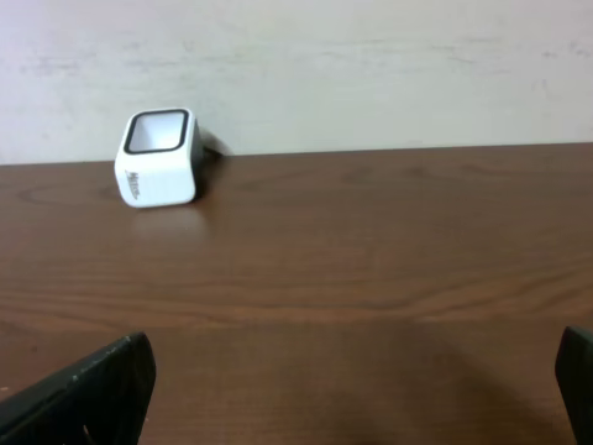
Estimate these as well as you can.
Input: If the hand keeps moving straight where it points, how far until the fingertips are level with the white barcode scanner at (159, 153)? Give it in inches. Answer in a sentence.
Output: To be level with the white barcode scanner at (159, 153), the gripper must still advance 15.2 inches.
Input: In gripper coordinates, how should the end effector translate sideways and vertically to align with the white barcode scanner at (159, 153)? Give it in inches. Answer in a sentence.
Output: It's 8.9 inches to the left and 2.0 inches down in the gripper's frame.
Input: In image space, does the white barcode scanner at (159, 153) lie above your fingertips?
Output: Yes.
